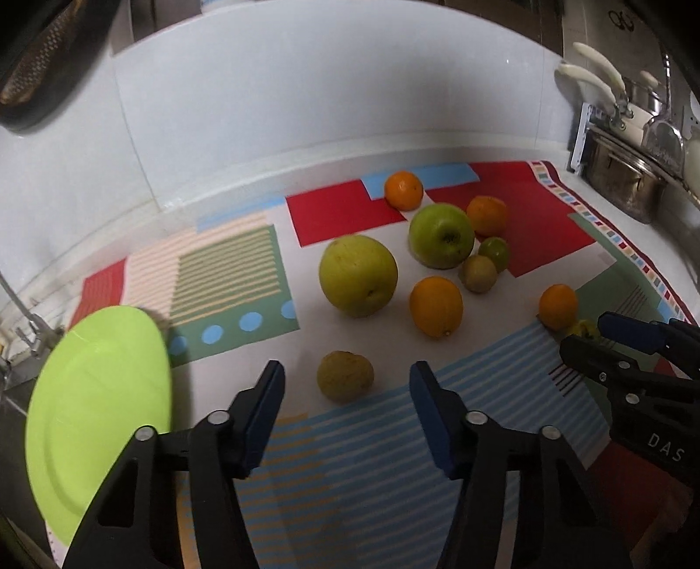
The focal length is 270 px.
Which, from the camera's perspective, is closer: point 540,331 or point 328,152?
point 540,331

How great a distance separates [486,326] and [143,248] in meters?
0.354

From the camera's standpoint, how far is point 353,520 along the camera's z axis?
0.094 meters

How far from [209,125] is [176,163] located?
5.5 centimetres

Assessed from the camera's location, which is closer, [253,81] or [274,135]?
[253,81]

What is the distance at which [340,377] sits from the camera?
125mm

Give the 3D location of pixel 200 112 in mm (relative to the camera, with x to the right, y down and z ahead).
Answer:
(-148, -186, 193)

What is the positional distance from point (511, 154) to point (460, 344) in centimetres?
35.7

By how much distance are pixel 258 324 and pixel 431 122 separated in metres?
0.313

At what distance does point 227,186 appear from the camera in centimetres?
25.5

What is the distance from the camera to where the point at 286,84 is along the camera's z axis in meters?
0.204

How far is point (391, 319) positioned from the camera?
0.173 m

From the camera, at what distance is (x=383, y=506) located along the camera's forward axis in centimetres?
9.8

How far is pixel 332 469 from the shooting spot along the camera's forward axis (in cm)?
11.3

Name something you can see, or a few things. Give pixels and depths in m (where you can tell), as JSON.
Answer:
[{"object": "green plate", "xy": [98, 407]}, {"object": "small brownish fruit", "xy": [345, 376], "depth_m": 0.125}]

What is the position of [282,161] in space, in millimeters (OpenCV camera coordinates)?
(-71, -150, 263)

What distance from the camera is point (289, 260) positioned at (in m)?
0.222
